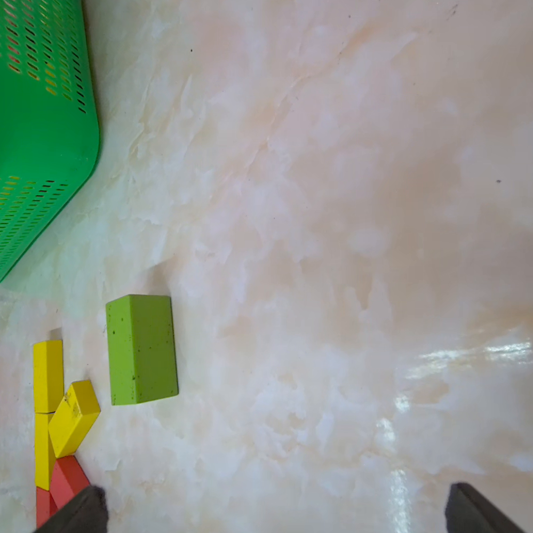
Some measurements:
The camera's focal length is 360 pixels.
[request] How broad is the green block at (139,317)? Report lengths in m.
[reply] Around 0.040 m, I'd say.
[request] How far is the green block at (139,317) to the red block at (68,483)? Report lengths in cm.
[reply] I get 16.7 cm.
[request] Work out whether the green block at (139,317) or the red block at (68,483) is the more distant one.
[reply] the red block
